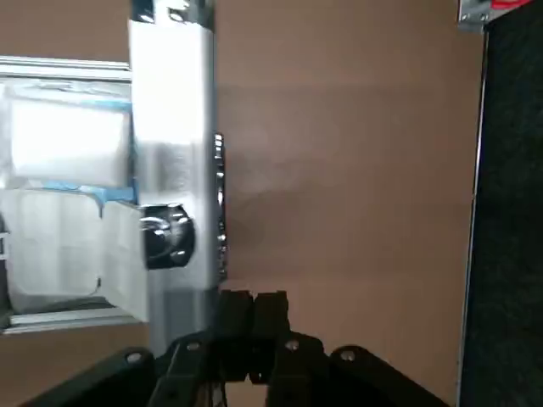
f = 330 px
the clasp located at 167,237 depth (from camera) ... 0.163 meters
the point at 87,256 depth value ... 0.341 meters
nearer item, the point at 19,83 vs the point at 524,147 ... the point at 19,83
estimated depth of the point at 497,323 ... 0.533 meters
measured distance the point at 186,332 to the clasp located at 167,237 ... 0.054 meters
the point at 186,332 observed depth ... 0.175 meters
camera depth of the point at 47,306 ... 0.331 meters
